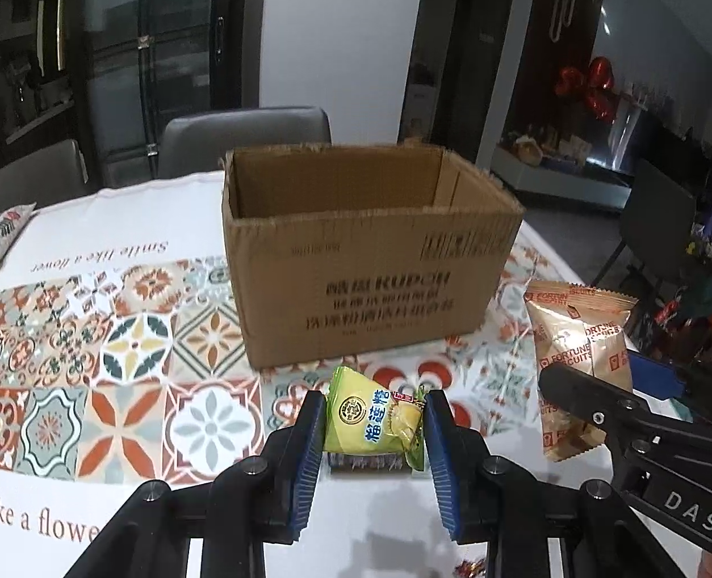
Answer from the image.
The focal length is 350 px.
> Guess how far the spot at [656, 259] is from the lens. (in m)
I'd say 1.087 metres.
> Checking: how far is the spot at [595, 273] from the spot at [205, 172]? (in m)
They're about 2.169 metres apart.
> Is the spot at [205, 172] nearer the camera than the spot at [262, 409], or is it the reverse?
That's the spot at [262, 409].
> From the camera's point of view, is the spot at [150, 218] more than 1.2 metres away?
No
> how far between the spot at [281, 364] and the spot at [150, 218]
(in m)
Close to 0.382 metres.
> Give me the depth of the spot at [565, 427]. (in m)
It's about 0.130 metres away.
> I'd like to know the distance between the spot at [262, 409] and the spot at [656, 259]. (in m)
Estimated: 1.612 metres.
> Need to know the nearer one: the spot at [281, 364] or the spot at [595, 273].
The spot at [281, 364] is in front.
